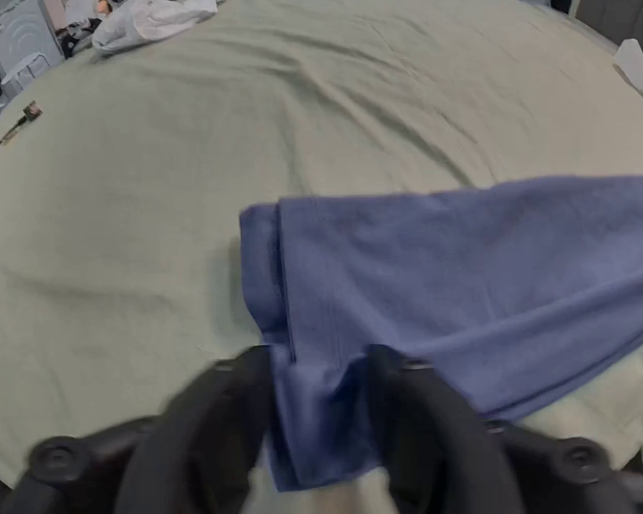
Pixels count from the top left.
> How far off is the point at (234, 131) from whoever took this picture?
about 22.6 centimetres
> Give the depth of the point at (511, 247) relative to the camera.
about 17.2 centimetres
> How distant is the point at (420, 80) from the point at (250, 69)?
about 19.3 centimetres
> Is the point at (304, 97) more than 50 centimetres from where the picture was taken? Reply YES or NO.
NO
